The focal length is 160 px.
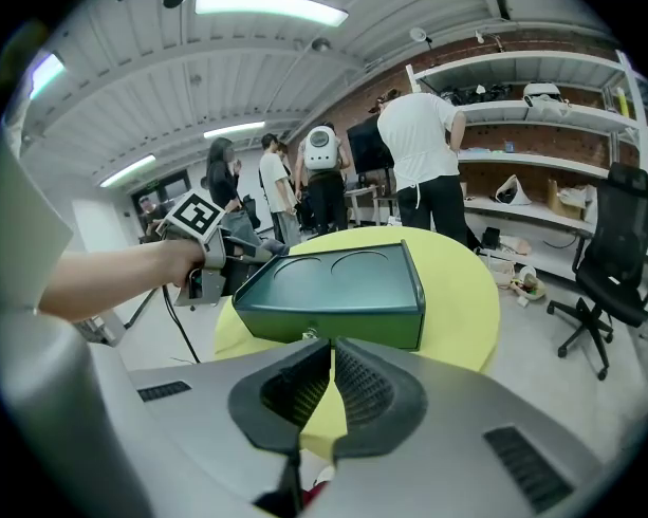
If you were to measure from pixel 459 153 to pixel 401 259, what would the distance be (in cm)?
174.6

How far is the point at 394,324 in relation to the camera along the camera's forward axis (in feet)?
0.485

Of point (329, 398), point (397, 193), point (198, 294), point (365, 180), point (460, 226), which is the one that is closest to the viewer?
point (329, 398)

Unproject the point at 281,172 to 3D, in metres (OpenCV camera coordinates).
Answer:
(-0.479, -0.961, 1.645)

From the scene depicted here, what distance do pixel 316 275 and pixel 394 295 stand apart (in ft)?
0.376

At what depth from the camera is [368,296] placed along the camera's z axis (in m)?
0.168

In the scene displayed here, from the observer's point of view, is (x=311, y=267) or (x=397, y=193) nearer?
(x=311, y=267)

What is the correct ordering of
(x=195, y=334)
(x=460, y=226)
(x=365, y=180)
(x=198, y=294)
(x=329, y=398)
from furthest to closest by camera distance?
(x=365, y=180), (x=195, y=334), (x=460, y=226), (x=198, y=294), (x=329, y=398)

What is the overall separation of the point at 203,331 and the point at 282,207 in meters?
1.724

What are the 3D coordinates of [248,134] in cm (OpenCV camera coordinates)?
(-207.0, -334.8, 350.2)

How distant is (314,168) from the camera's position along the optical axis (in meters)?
1.520

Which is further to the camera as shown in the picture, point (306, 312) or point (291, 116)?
point (291, 116)

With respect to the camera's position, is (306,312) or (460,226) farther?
(460,226)

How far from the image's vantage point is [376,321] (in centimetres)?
15.3

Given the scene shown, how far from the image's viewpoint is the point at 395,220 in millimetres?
1569

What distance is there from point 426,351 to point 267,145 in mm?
2233

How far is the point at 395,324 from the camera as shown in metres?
0.147

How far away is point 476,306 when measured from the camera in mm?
178

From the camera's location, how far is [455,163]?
0.697m

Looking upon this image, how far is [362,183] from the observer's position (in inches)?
107.35

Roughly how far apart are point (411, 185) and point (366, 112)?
96.81 inches

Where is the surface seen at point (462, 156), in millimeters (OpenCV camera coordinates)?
(1258, -942, 1022)

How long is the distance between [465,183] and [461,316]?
1975 mm
